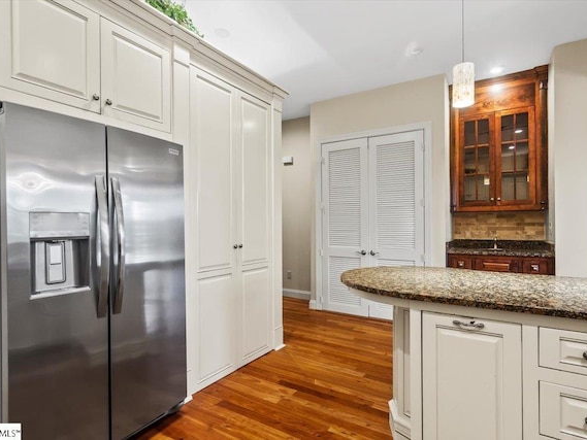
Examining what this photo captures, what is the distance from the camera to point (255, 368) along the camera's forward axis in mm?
2742

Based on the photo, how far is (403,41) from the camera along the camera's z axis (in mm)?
3002

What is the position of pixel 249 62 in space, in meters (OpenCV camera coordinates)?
(-0.48, -1.71, 3.41)

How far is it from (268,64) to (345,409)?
333 centimetres

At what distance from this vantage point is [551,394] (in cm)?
128

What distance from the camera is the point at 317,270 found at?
4.53 meters

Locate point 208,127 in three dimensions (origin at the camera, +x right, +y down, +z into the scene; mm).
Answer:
(-657, -723, 2464)

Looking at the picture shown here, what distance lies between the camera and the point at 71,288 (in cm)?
154

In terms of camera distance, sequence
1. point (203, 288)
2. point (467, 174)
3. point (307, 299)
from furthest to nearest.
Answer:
point (307, 299) → point (467, 174) → point (203, 288)

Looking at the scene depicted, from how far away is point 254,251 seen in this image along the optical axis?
9.51 feet

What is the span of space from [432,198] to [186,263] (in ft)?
9.39

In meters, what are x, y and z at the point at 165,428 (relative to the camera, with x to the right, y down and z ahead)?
(-0.79, 1.30, 1.98)

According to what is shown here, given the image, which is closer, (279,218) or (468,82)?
(468,82)

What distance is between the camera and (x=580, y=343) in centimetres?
123

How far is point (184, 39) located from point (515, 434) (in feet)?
9.53

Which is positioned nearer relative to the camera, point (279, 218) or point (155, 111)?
point (155, 111)

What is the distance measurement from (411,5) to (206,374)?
3319 millimetres

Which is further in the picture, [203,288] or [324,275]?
[324,275]

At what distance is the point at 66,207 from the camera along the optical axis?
151 cm

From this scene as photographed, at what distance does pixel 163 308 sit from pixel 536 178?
401cm

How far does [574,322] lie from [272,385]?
1974 millimetres

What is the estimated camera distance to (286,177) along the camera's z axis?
5.38 m

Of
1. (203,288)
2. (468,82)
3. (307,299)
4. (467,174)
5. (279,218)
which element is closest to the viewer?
(468,82)
